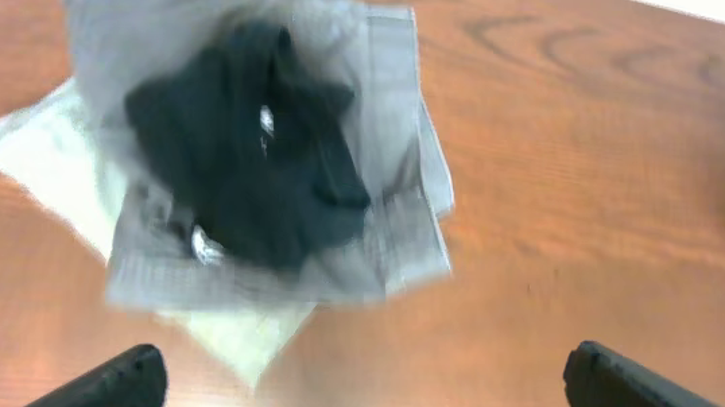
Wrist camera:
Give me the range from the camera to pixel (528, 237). The camera is 0.443 m from pixel (528, 237).
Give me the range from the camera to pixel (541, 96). The camera is 0.492 m from pixel (541, 96).
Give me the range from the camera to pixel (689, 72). The camera is 0.561 m from pixel (689, 72).
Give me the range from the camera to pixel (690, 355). The camera is 0.455 m from pixel (690, 355).
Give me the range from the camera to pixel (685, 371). The camera is 0.449 m from pixel (685, 371).
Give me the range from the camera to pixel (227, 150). The camera is 0.291 m from pixel (227, 150).
